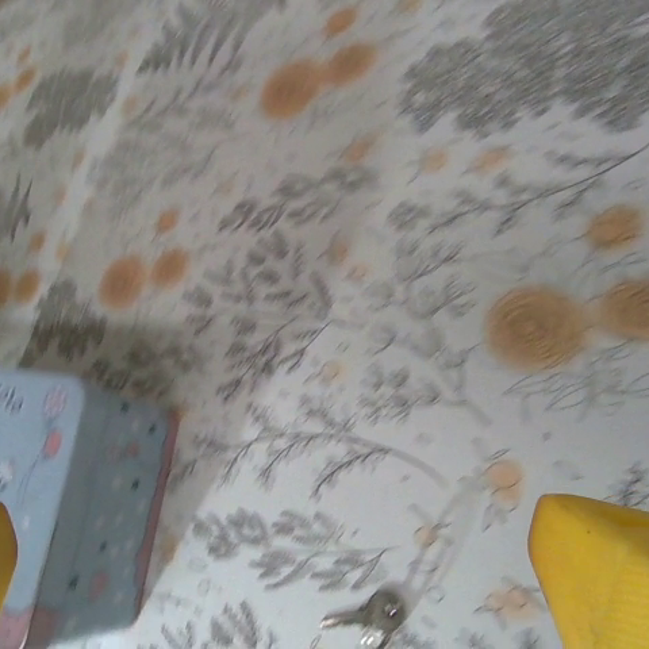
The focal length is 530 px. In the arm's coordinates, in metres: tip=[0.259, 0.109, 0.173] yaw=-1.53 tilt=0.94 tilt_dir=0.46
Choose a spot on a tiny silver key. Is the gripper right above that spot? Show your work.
Tiny silver key: pixel (380, 615)
Where the gripper would land: (453, 531)
Gap right in the image ≈ -0.035 m
Gap up in the image ≈ -0.033 m
Image right, in the arm's axes = (cos(yaw), sin(yaw)) = (cos(-1.53), sin(-1.53)) = (0.041, -0.999)
Image up, in the arm's axes = (-sin(yaw), cos(yaw)) = (0.999, 0.041)
Move = gap right × image right + gap up × image up = -0.035 × (0.041, -0.999) + (-0.033) × (0.999, 0.041) = (-0.034, 0.034) m
Goal = tip + move = (0.259, 0.109) + (-0.034, 0.034) = (0.225, 0.143) m
Length of the move = √((-0.034)² + 0.034²) = 0.048 m
Lined up (within 0.02 m)? 0.048 ≥ 0.02, so no
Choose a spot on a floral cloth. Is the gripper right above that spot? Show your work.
Floral cloth: pixel (380, 237)
Where the gripper would land: (453, 531)
Gap right in the image ≈ -0.015 m
Gap up in the image ≈ 0.148 m
Image right, in the arm's axes = (cos(yaw), sin(yaw)) = (cos(-1.53), sin(-1.53)) = (0.041, -0.999)
Image up, in the arm's axes = (-sin(yaw), cos(yaw)) = (0.999, 0.041)
Move = gap right × image right + gap up × image up = -0.015 × (0.041, -0.999) + 0.148 × (0.999, 0.041) = (0.147, 0.021) m
Goal = tip + move = (0.259, 0.109) + (0.147, 0.021) = (0.406, 0.130) m
Length of the move = √(0.147² + 0.021²) = 0.148 m
Lined up (within 0.02 m)? 0.148 ≥ 0.02, so no
